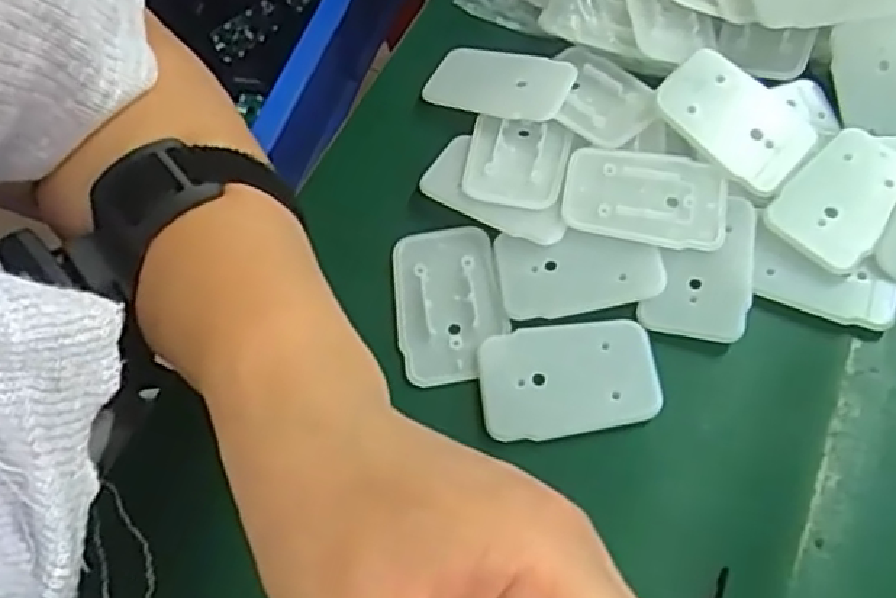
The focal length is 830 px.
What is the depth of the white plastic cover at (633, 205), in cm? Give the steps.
Endpoints: (564, 184), (726, 212)
Physical size ≈ 7.1 cm
Size in pixels = √((726 − 564)² + (212 − 184)²) = 164 px
Depth = focal length × physical size / size in pixels = 830 × 7.1 / 164 = 35.9 cm
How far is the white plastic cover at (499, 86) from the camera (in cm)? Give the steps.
Endpoints: (430, 76), (568, 95)
Physical size ≈ 6.6 cm
Size in pixels = √((568 − 430)² + (95 − 76)²) = 139 px
Depth = focal length × physical size / size in pixels = 830 × 6.6 / 139 = 39.4 cm
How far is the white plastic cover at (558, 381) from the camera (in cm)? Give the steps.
Endpoints: (481, 394), (656, 368)
Physical size ≈ 7.0 cm
Size in pixels = √((656 − 481)² + (394 − 368)²) = 177 px
Depth = focal length × physical size / size in pixels = 830 × 7.0 / 177 = 32.8 cm
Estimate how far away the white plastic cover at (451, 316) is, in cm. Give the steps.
Endpoints: (452, 228), (452, 384)
Physical size ≈ 6.5 cm
Size in pixels = 384 − 228 = 156 px
Depth = focal length × physical size / size in pixels = 830 × 6.5 / 156 = 34.6 cm
